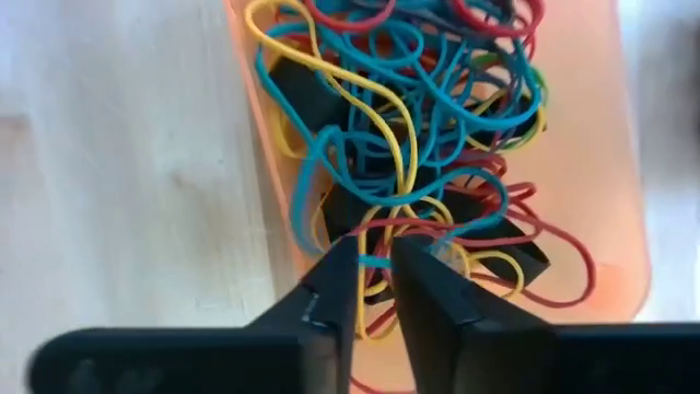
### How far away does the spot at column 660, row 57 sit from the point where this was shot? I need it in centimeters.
20.3 centimeters

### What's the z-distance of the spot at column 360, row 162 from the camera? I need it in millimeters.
149 millimeters

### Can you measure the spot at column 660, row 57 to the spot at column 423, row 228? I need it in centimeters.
18.3 centimeters

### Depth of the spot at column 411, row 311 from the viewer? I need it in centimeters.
8.6 centimeters

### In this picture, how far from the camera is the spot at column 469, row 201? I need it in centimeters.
16.3 centimeters

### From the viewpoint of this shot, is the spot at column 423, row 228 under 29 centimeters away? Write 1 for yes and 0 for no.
1

